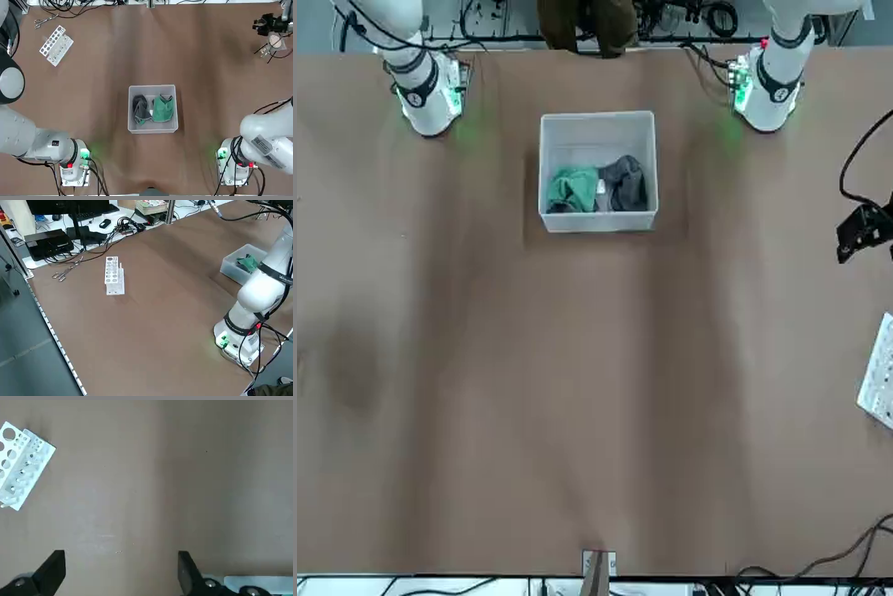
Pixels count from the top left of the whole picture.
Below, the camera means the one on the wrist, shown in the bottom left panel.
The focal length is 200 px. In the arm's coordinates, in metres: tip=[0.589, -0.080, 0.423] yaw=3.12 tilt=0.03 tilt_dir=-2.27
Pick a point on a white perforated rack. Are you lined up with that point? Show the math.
White perforated rack: at (11, 467)
Going straight down, the gripper lands at: (129, 493)
Error right in the image ≈ -0.283 m
Error up in the image ≈ 0.075 m
Image right, in the arm's axes = (cos(yaw), sin(yaw)) = (cos(3.12), sin(3.12)) = (-1.000, 0.022)
Image up, in the arm's axes = (-sin(yaw), cos(yaw)) = (-0.022, -1.000)
Move = error right * image right + error up * image up = -0.283 * (-1.000, 0.022) + 0.075 * (-0.022, -1.000) = (0.281, -0.081) m
Goal = tip + move = (0.589, -0.080) + (0.281, -0.081) = (0.870, -0.161) m
Length of the move = sqrt(0.281^2 + (-0.081)^2) = 0.292 m
Lined up (within 0.02 m)? 0.292 >= 0.02, so no
